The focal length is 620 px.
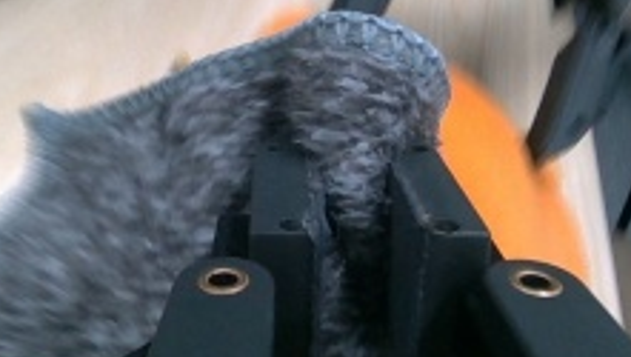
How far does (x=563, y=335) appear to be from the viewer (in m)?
0.063

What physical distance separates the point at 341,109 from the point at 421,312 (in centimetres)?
3.4

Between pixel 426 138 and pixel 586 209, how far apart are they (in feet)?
0.616

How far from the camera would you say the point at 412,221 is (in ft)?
0.269

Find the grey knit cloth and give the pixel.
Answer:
(152, 184)

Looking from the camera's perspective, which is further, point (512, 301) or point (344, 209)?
point (344, 209)

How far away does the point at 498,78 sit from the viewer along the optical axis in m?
0.312

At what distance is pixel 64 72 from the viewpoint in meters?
0.274

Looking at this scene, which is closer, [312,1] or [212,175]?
[212,175]

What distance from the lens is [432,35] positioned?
0.329 meters

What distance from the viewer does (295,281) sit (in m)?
0.078

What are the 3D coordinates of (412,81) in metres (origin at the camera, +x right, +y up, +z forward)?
(0.015, 0.015, 0.096)

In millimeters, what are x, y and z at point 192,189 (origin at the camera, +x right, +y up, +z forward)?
(-22, -2, 108)

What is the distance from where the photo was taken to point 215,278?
0.235 ft

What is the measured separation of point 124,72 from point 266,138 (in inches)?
7.84

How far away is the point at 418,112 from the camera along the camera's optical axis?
97 mm

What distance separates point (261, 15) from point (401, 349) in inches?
10.37
